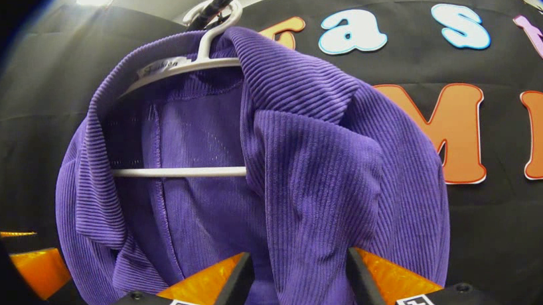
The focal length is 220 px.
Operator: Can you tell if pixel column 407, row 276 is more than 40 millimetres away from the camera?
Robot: Yes
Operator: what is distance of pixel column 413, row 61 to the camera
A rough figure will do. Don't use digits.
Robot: Four hundred ninety-two millimetres
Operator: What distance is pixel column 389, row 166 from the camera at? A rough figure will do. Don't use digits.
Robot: One hundred forty-three millimetres
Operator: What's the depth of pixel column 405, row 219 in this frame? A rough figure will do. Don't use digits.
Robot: One hundred thirty-nine millimetres
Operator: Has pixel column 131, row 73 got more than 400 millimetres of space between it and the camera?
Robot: No
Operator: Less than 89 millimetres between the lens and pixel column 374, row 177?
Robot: No
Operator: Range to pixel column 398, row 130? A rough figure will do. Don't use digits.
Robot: One hundred forty-seven millimetres
